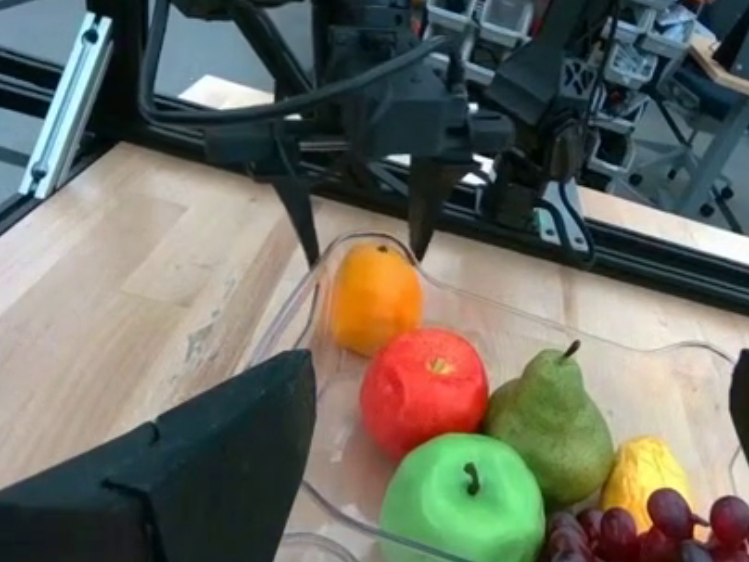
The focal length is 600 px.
pre-approach TCP alignment for the pear: 1.2 inches right / 5.1 inches down
tool tip to the pear along axis: 6.9 inches
the green apple left/right of gripper: Left
Up/down (gripper camera) from the gripper axis to the green apple: Down
